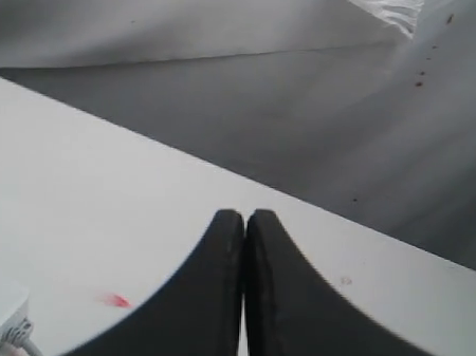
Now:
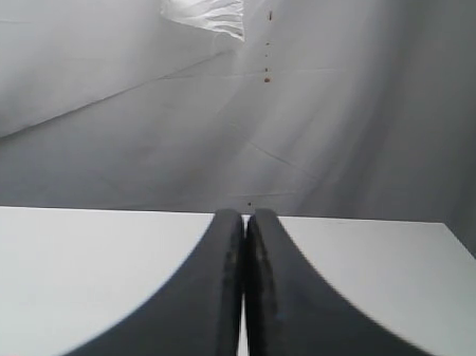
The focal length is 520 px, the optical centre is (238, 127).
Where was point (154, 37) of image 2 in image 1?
[320, 8]
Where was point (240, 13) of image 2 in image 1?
[418, 8]
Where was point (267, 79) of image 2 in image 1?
[419, 83]
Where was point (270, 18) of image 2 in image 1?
[448, 21]
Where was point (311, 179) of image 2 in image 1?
[430, 198]
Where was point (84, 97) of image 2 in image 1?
[233, 47]
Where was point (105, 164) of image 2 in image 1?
[232, 115]
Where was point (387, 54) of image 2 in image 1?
out of view
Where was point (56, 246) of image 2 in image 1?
[175, 193]
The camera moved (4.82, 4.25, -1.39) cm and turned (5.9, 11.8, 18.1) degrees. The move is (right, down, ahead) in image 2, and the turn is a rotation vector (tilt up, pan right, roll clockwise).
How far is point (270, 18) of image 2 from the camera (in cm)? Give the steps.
In image 1: (448, 21)
Lens distortion: small
Corrected for the turn = (448, 21) rotated by (-5.9, -11.8, -18.1) degrees = (299, 40)
Parallax in x = 299 − 270 = 29 px
Pixels from centre = 299 − 238 = 61 px
Depth = (focal length × move right − pixels from centre × move ahead) ÷ parallax = (520 × 4.82 − 61 × (-1.39)) ÷ 29 = (2506.4 − (-84.79)) ÷ 29 = 2591.19 ÷ 29 = 89.4 cm
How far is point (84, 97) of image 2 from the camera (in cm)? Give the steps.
In image 1: (233, 47)
Lens distortion: small
Corrected for the turn = (233, 47) rotated by (-5.9, -11.8, -18.1) degrees = (110, 122)
Parallax in x = 110 − 84 = 26 px
Pixels from centre = 110 − 238 = -128 px
Depth = (focal length × move right − pixels from centre × move ahead) ÷ parallax = (520 × 4.82 − (-128) × (-1.39)) ÷ 26 = (2506.4 − 177.92) ÷ 26 = 2328.48 ÷ 26 = 89.6 cm
